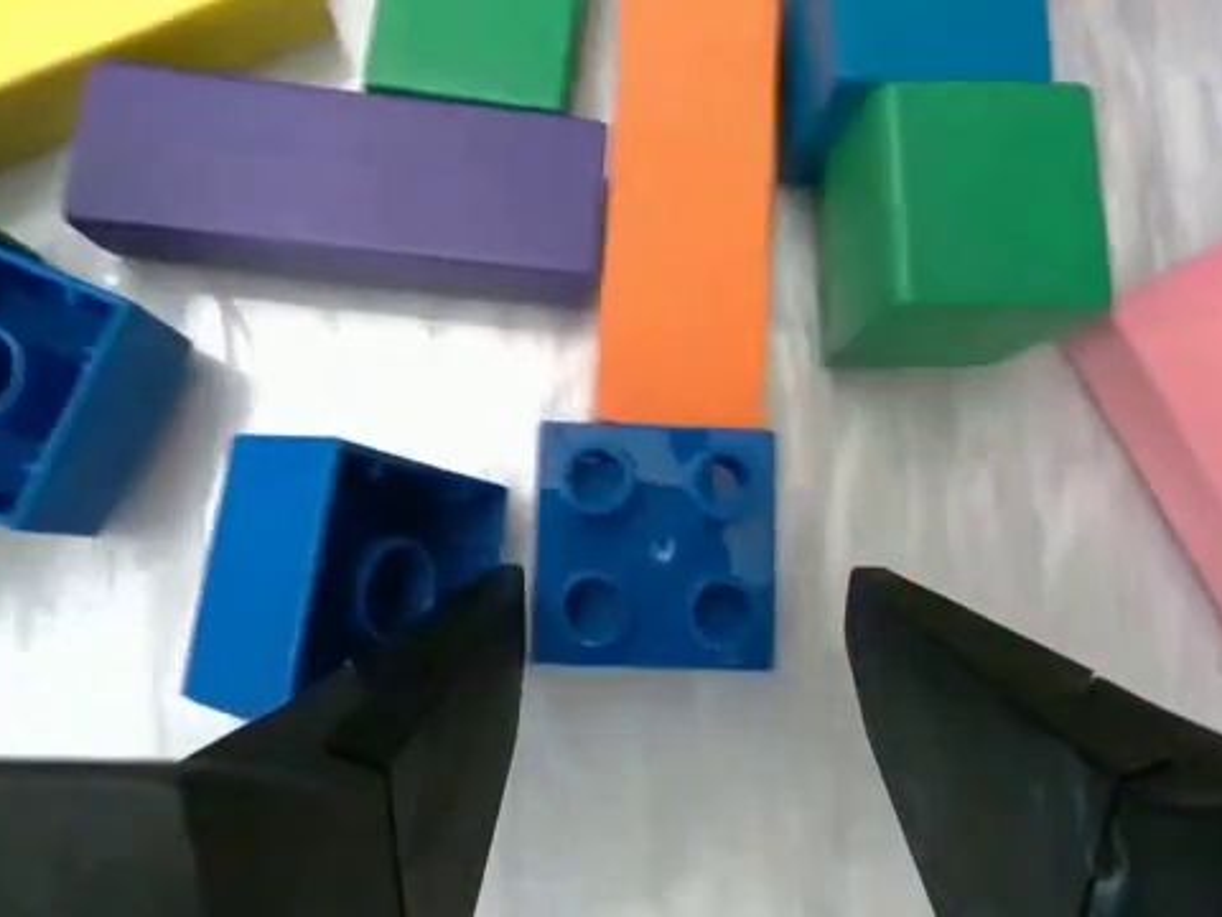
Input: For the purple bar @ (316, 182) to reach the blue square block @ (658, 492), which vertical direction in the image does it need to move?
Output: down
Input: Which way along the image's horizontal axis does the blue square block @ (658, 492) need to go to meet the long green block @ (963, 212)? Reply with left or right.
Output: right
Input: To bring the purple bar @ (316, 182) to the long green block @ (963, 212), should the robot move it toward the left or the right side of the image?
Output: right
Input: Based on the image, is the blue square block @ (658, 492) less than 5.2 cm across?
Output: Yes
